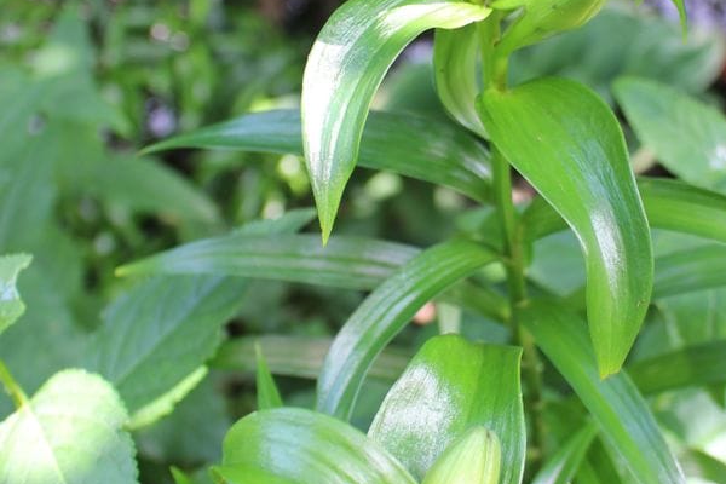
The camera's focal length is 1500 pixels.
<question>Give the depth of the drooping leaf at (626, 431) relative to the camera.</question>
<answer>42.7 cm.</answer>
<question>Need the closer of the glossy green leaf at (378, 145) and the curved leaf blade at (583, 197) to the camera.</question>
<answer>The curved leaf blade.</answer>
